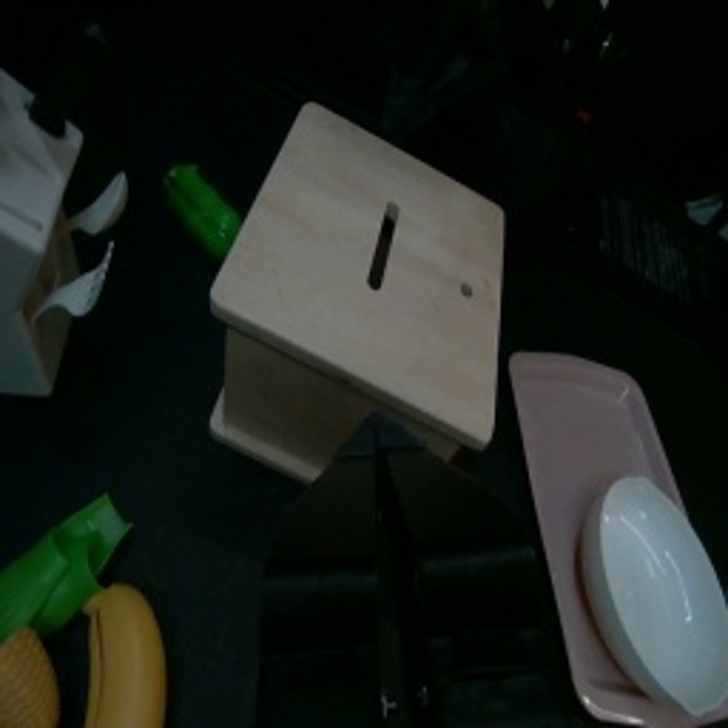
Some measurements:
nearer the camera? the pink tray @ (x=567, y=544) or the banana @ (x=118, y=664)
The closer one is the banana.

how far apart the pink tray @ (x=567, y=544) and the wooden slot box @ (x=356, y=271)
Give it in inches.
9 inches or so.

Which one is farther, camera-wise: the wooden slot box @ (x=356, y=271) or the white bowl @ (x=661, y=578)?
It's the white bowl.

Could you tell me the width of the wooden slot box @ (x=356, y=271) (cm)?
Something like 15 centimeters.

